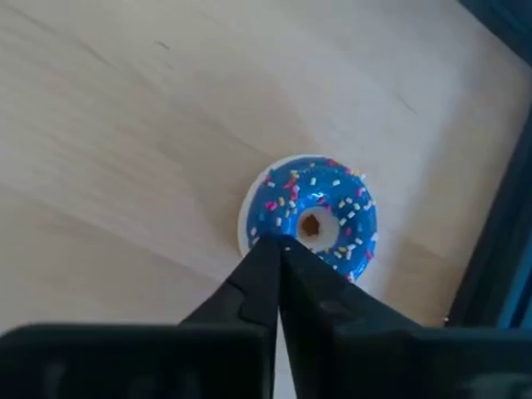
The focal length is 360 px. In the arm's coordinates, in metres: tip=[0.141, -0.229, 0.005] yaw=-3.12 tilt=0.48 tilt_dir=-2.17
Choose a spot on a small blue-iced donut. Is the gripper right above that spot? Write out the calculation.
Small blue-iced donut: pixel (307, 203)
Going straight down, the gripper lands at: (255, 251)
Error right in the picture ≈ 0.010 m
Error up in the picture ≈ 0.017 m
Picture right, in the arm's axes = (cos(yaw), sin(yaw)) = (cos(-3.12), sin(-3.12)) = (-1.000, -0.022)
Picture up, in the arm's axes = (-sin(yaw), cos(yaw)) = (0.022, -1.000)
Move = error right × picture right + error up × picture up = 0.010 × (-1.000, -0.022) + 0.017 × (0.022, -1.000) = (-0.010, -0.017) m
New position = tip + move = (0.141, -0.229) + (-0.010, -0.017) = (0.131, -0.246) m
Distance to move = √((-0.010)² + (-0.017)²) = 0.01972 m
Lined up (within 0.02 m)? 0.01972 < 0.02, so yes
